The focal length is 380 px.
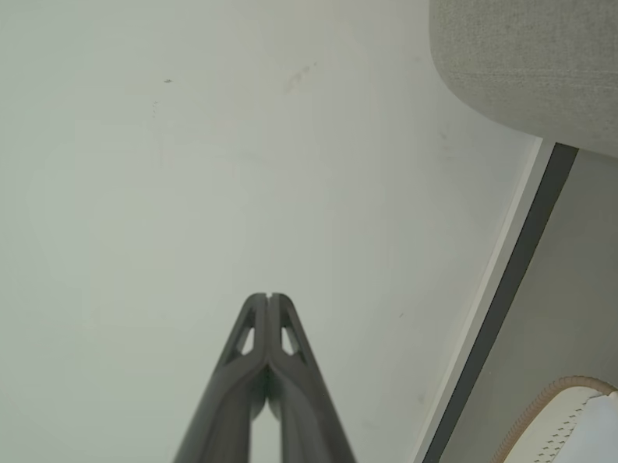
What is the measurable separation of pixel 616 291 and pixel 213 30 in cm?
61.3

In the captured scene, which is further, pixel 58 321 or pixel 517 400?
pixel 517 400

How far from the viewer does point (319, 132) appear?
54.2 centimetres

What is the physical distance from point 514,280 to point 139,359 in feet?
2.202

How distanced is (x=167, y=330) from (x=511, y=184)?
0.597m

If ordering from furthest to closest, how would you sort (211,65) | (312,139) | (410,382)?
(410,382)
(312,139)
(211,65)

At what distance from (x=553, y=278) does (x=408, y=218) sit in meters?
0.250

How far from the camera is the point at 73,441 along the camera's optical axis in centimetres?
67.7

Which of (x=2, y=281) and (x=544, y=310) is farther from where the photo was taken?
(x=544, y=310)

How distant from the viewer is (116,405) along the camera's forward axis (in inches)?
25.97

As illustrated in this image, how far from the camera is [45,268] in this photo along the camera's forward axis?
547 millimetres

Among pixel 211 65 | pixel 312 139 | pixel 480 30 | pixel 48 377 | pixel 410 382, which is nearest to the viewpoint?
pixel 480 30

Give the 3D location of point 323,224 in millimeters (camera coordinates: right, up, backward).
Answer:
(19, 10, -592)

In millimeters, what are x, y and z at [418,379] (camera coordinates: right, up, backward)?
(216, -292, -744)

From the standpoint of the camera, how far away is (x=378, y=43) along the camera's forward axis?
0.515 meters

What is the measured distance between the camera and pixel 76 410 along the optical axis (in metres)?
0.651

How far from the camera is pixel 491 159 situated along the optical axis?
1.961 ft

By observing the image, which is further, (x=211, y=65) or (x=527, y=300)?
(x=527, y=300)

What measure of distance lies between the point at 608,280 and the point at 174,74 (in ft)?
2.071

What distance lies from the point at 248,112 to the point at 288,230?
17.6 centimetres

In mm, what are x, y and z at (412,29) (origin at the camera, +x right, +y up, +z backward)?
(126, 249, -515)

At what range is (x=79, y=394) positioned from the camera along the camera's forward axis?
2.096 feet

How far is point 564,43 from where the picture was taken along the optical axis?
22.7 centimetres
